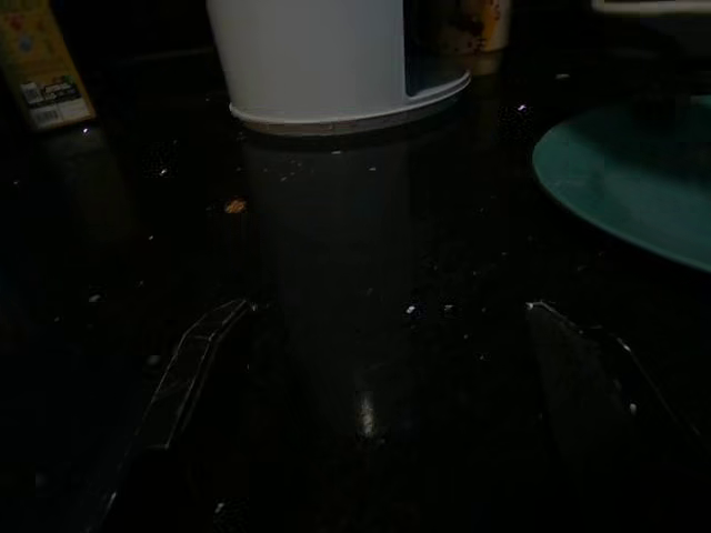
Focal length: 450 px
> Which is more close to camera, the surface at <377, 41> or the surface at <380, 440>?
The surface at <380, 440>.
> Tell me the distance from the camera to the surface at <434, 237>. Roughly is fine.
Roughly 22 cm.
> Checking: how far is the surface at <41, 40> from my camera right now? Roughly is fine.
Roughly 46 cm.
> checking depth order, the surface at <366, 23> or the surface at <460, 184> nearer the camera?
The surface at <460, 184>.
